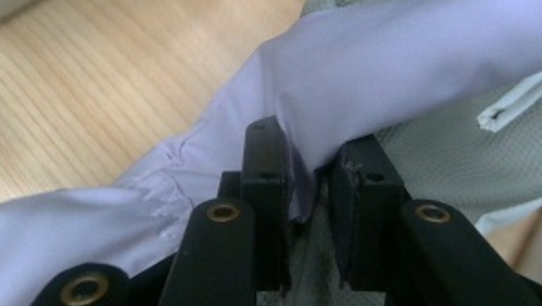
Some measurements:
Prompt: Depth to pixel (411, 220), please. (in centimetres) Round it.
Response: 7cm.

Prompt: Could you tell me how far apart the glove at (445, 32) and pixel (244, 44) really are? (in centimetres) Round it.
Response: 13cm.

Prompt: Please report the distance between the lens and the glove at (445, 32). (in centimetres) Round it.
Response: 8cm.

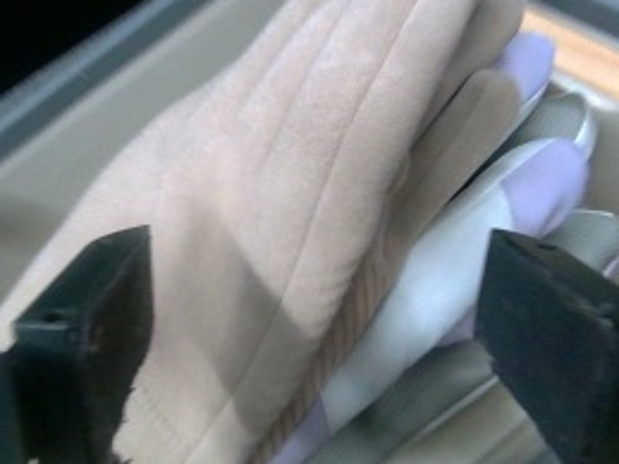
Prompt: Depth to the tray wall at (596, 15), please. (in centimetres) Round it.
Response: 16cm.

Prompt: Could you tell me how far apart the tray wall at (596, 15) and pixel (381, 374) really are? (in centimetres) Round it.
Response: 12cm.

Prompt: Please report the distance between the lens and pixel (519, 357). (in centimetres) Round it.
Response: 9cm.

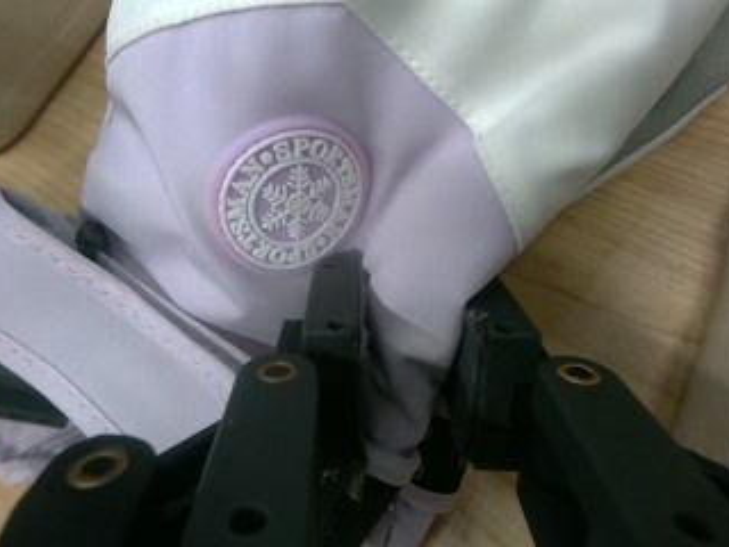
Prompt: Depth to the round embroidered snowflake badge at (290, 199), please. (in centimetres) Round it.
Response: 8cm.

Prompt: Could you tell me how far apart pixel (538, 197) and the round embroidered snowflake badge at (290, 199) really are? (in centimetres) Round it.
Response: 4cm.

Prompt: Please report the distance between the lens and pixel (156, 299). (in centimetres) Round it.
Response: 9cm.

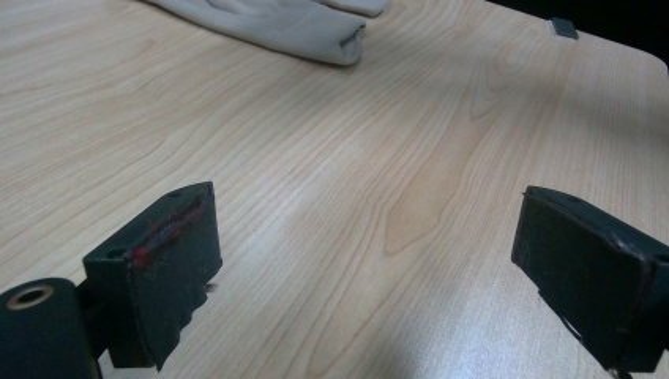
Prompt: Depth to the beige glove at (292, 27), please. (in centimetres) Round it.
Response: 29cm.

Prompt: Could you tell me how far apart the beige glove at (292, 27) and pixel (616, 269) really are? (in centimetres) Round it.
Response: 28cm.

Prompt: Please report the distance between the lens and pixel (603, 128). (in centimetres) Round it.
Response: 24cm.

